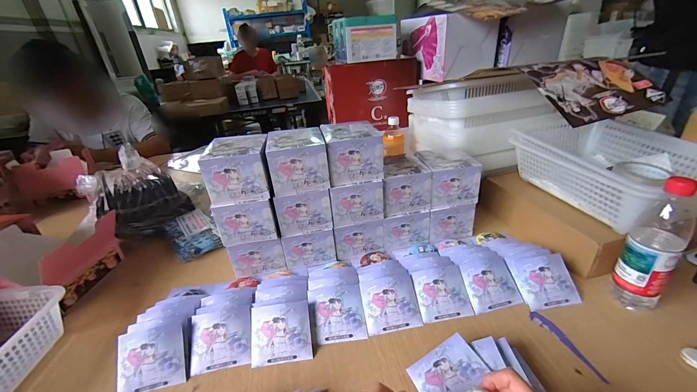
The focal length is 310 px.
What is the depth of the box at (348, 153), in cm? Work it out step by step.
Opposite edges: (351, 121), (351, 183)
Real size ≈ 12.8 cm
Size in the image = 183 − 121 = 62 px
Depth = focal length × real size ÷ size in the image = 310 × 12.8 ÷ 62 = 64.0 cm
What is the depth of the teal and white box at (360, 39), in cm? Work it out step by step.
Opposite edges: (332, 39), (396, 39)
Real size ≈ 20.3 cm
Size in the image = 396 − 332 = 64 px
Depth = focal length × real size ÷ size in the image = 310 × 20.3 ÷ 64 = 98.3 cm
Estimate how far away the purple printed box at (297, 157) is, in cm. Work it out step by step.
Opposite edges: (293, 129), (302, 193)
Real size ≈ 12.8 cm
Size in the image = √((302 − 293)² + (193 − 129)²) = 65 px
Depth = focal length × real size ÷ size in the image = 310 × 12.8 ÷ 65 = 61.0 cm
